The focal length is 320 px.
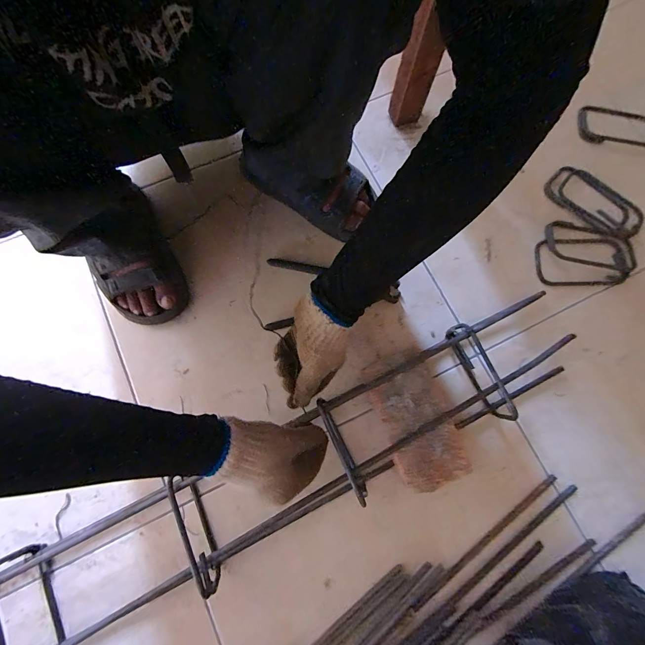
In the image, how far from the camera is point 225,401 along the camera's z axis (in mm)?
476

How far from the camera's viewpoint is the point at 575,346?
1.653ft

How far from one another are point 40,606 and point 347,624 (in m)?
0.407

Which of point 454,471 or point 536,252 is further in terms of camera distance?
point 536,252

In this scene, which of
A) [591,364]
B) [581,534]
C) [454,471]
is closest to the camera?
[454,471]

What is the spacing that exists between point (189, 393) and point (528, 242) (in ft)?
1.971

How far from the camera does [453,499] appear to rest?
1.433 ft

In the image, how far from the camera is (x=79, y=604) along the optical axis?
0.406m

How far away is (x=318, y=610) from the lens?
40.9cm

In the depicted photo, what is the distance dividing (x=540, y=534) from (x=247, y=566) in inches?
16.04

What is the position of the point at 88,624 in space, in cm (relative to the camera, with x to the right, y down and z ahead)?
(-29.5, 38.0, 40.2)

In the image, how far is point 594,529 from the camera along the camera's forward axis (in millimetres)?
444

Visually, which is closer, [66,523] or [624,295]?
[66,523]

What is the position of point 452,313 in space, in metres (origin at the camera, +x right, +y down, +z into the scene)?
(0.208, -0.014, 0.511)

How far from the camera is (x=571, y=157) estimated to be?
71.1 cm

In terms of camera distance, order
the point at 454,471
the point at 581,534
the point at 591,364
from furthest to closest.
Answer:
the point at 591,364 → the point at 581,534 → the point at 454,471

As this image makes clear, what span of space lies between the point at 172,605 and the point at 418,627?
31.7 cm

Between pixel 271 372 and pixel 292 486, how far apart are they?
0.608ft

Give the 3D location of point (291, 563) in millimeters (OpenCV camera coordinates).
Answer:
(-42, 322, 426)

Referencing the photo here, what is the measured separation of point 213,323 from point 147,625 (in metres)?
0.399

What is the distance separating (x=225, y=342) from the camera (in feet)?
1.640

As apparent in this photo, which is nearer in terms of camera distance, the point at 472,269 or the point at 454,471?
the point at 454,471

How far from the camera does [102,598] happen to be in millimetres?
408
